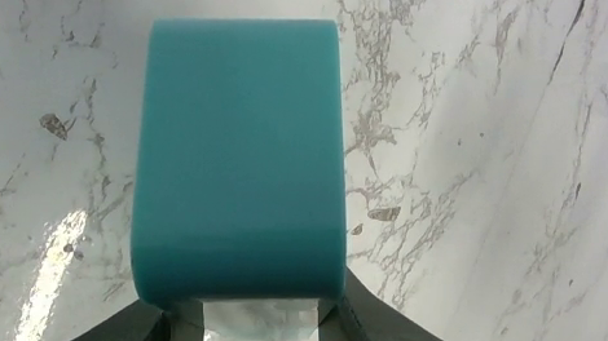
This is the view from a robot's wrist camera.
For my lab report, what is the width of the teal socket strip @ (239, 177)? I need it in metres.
0.036 m
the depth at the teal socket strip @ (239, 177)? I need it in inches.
3.5 in
